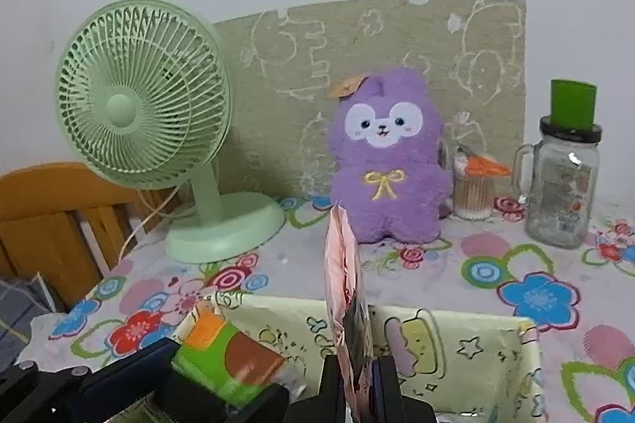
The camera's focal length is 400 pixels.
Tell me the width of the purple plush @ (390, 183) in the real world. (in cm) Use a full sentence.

The width of the purple plush @ (390, 183) is 11.7 cm.

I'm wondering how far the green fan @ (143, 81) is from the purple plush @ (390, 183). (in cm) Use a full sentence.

As the crow flies, the purple plush @ (390, 183) to the green fan @ (143, 81) is 27.9 cm.

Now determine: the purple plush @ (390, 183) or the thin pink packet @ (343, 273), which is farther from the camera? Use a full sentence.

Comparing the thin pink packet @ (343, 273) and the purple plush @ (390, 183), the more distant object is the purple plush.

